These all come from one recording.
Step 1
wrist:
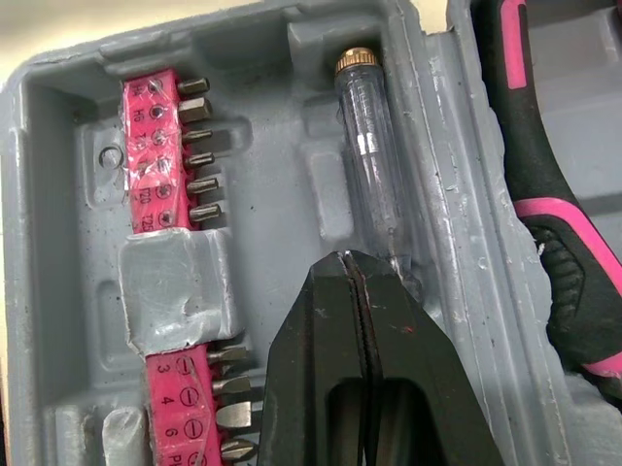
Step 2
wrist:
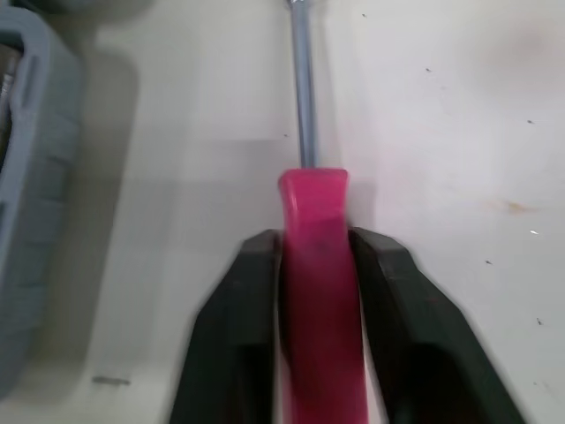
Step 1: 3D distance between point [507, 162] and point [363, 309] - 0.056 metres
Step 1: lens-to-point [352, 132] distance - 0.105 metres
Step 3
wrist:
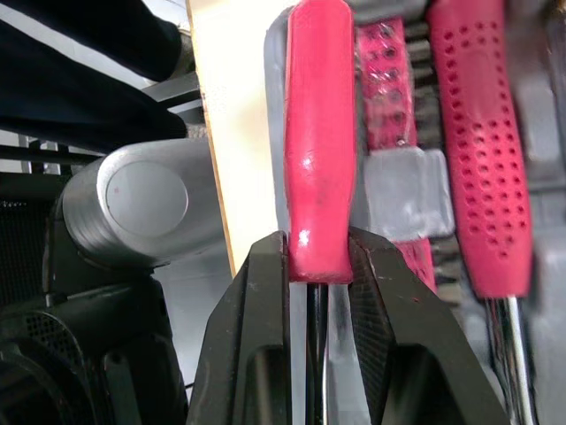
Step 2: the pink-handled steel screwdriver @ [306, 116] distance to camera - 0.107 metres
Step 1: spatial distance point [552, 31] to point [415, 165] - 0.056 metres
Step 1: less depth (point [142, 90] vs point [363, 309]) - point [363, 309]
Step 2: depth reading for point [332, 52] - 0.114 metres
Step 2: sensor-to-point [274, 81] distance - 0.109 metres
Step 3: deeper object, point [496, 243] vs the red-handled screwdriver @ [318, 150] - point [496, 243]
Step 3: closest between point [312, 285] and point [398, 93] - point [312, 285]
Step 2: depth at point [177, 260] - 0.102 metres
